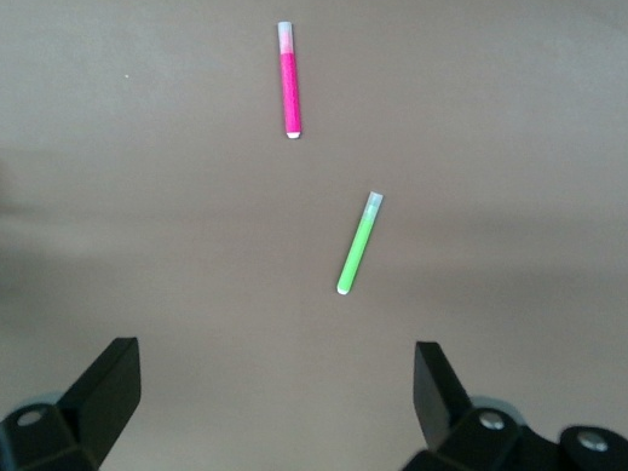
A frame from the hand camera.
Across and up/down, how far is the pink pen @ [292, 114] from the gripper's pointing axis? Move the gripper 1.0 centimetres left and 9.4 centimetres up.
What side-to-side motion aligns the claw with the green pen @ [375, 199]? Something like 9.0 centimetres right.
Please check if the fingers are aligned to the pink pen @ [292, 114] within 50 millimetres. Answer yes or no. No.
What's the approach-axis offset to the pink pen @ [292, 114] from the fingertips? It's 39.6 centimetres.
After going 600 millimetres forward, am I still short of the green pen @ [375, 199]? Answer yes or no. No.
